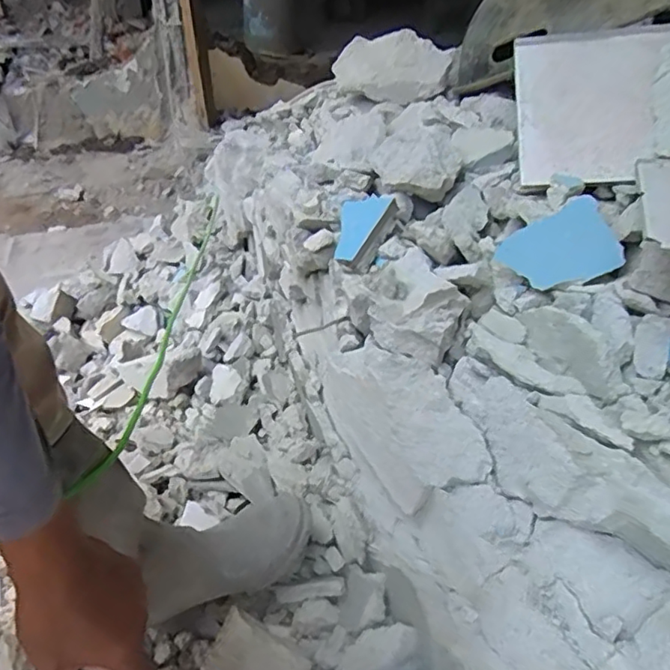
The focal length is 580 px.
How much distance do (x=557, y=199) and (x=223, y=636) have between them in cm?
58.8

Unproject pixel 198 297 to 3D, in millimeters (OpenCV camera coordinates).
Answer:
(-295, -81, 1256)

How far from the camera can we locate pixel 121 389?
1.16m

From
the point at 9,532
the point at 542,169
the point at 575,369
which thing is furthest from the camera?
the point at 542,169

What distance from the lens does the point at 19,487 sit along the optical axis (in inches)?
14.89

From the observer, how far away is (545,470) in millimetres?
434

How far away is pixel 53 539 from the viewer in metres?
0.40

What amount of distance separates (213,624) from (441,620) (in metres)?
0.34

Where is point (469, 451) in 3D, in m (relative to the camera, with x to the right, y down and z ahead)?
(0.118, 0.102, 0.506)

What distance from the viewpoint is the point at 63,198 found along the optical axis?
8.258 feet

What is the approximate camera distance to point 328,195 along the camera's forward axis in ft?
2.30

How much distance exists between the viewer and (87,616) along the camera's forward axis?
40.5 cm

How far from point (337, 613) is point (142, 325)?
0.88 metres

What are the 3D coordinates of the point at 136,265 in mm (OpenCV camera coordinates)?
(-518, -180, 1506)

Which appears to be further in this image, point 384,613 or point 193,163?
point 193,163

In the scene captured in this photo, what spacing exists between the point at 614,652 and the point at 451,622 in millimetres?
181

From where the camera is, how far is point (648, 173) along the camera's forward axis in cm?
53.3

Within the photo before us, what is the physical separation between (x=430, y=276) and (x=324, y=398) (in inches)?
15.37

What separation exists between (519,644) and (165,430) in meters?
0.78

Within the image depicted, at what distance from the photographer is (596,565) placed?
0.42 m

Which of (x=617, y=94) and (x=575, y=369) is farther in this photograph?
(x=617, y=94)

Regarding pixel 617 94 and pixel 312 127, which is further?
pixel 312 127

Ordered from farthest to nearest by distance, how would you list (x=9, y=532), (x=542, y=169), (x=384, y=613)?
(x=384, y=613) > (x=542, y=169) > (x=9, y=532)
